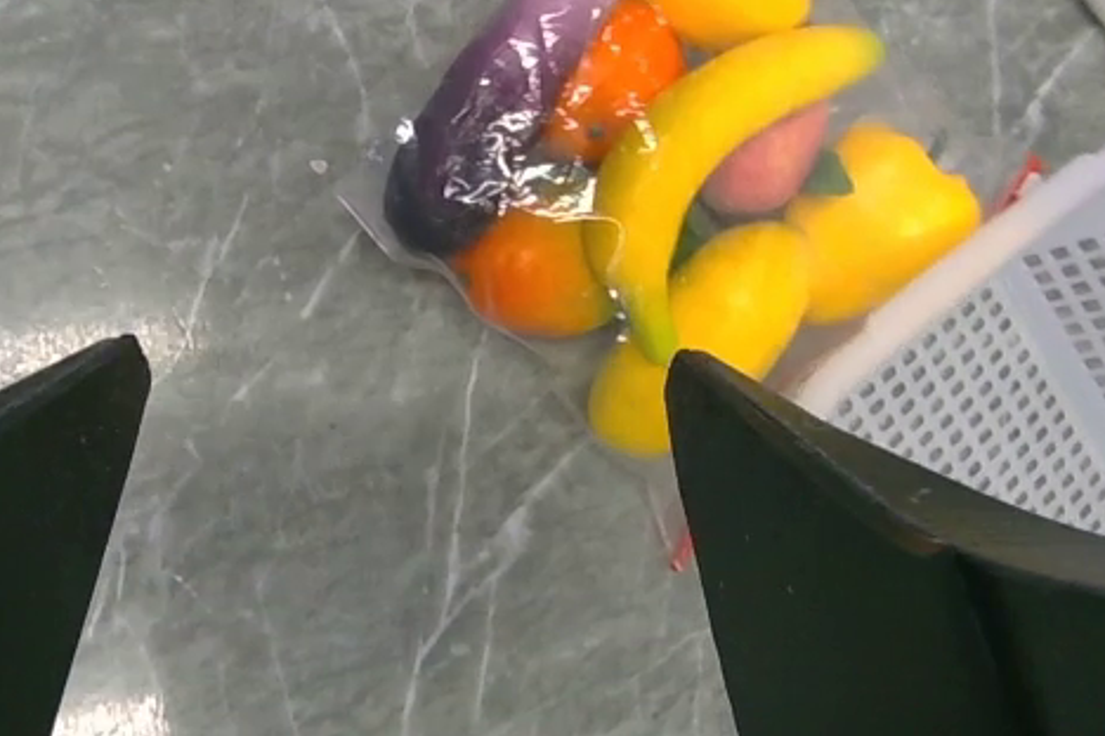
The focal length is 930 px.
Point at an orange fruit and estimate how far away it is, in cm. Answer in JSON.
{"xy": [633, 60], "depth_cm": 36.5}
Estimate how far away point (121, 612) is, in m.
0.358
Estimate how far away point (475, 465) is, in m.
0.404
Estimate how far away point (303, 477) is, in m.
0.384
